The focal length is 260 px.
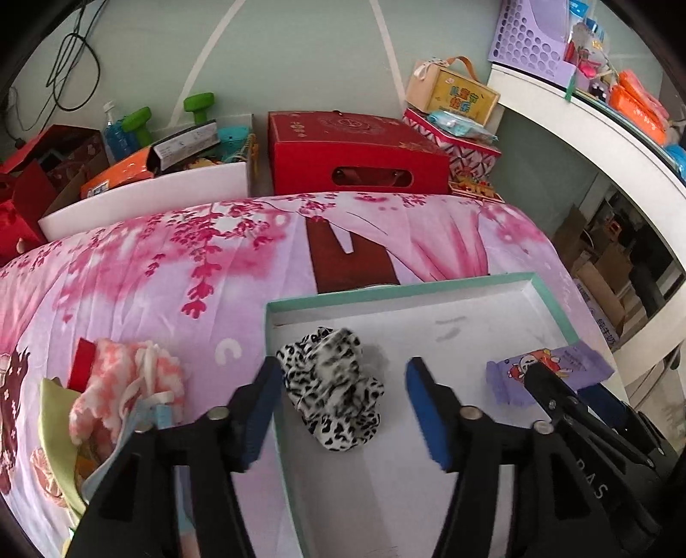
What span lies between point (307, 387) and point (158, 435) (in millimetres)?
95

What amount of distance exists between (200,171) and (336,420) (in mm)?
326

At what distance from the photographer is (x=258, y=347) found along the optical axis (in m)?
0.19

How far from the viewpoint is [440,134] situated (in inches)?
17.61

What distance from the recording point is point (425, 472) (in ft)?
0.47

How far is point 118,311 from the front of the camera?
0.598 ft

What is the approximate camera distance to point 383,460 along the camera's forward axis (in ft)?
0.48

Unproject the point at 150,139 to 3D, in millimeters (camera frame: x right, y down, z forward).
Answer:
(-424, -346, 390)

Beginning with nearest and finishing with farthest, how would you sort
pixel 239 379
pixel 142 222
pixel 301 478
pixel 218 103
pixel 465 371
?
pixel 301 478
pixel 239 379
pixel 465 371
pixel 142 222
pixel 218 103

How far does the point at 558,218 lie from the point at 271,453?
66.71 inches

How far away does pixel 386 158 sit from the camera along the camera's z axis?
39.9 centimetres

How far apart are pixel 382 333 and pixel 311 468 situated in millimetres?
116

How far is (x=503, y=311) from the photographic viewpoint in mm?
237

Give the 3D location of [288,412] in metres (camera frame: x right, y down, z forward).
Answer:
(-0.035, 0.077, 0.160)

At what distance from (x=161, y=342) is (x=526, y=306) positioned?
36.4cm

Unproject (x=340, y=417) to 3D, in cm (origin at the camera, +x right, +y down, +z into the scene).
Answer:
(-0.1, 6.8, 13.6)

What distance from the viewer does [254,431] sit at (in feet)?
0.24

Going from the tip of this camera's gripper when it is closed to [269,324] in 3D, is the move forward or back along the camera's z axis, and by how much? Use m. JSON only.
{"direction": "forward", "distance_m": 0.052}

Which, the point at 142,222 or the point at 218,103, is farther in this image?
the point at 218,103

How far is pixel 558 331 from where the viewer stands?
21.6 cm

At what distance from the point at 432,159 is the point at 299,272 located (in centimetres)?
35.9

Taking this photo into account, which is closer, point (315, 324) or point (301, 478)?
point (301, 478)

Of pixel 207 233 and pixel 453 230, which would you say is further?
pixel 453 230

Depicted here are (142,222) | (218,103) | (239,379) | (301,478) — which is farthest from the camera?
(218,103)

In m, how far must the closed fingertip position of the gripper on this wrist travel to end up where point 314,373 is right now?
0.03

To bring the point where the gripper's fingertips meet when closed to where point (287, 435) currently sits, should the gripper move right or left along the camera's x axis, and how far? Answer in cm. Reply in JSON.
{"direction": "left", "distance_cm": 3.4}

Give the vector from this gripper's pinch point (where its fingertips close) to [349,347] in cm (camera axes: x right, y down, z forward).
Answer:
(0.5, -0.5, 1.7)
